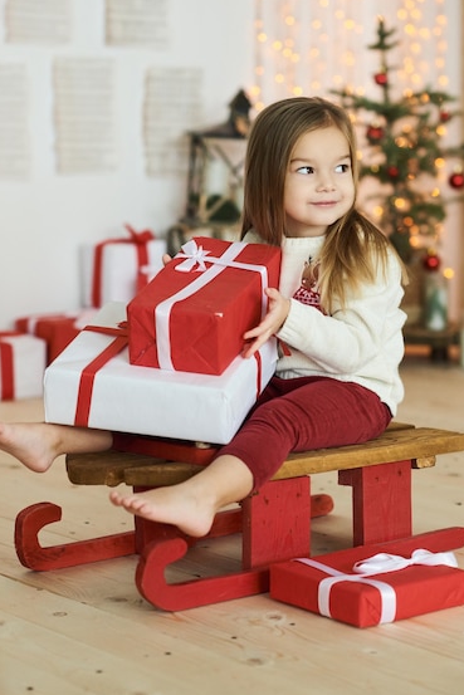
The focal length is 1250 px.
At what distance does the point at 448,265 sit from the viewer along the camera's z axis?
4913 millimetres

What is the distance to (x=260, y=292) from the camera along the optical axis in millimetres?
2096

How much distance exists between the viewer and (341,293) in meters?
2.15

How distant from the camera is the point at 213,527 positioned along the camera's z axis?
2.33 meters

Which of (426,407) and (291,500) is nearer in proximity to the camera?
(291,500)

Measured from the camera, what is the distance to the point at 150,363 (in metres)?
2.03

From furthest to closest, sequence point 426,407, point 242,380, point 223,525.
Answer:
point 426,407, point 223,525, point 242,380

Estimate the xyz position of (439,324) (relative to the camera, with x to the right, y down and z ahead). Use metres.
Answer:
(0.74, -0.08, 4.46)

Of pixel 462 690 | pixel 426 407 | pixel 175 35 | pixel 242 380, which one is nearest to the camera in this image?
pixel 462 690

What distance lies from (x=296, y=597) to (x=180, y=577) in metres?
0.25

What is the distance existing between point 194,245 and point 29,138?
217 cm

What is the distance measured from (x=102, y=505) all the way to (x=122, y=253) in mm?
1746

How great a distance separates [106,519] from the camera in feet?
8.10

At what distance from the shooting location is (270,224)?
2.28 metres

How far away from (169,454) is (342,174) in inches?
23.7

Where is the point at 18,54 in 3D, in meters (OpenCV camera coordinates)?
(-0.71, -0.97, 4.13)

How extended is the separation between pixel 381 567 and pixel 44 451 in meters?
0.59

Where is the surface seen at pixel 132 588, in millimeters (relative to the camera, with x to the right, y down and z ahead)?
(-162, 395, 2040)

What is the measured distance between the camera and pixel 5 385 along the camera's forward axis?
12.9 ft

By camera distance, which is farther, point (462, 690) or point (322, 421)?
point (322, 421)

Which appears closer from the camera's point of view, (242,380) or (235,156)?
(242,380)

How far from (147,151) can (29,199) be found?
1.67ft

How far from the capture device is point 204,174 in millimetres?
4434
